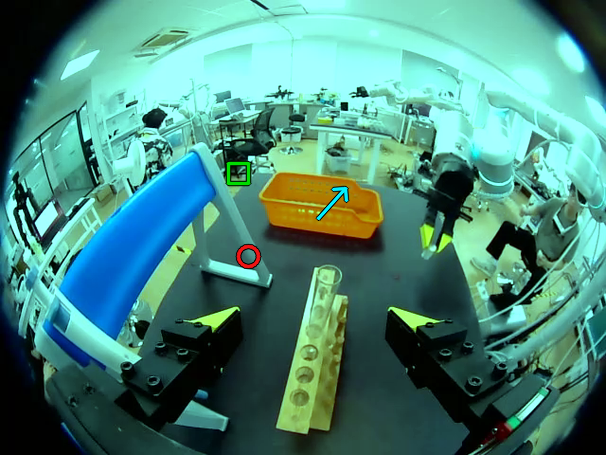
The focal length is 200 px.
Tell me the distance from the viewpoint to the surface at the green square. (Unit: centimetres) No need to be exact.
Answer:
237 centimetres
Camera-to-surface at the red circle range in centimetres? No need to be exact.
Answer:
33 centimetres
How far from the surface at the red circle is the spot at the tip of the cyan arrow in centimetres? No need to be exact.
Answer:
34 centimetres
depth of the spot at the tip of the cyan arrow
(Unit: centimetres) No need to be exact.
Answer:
55 centimetres
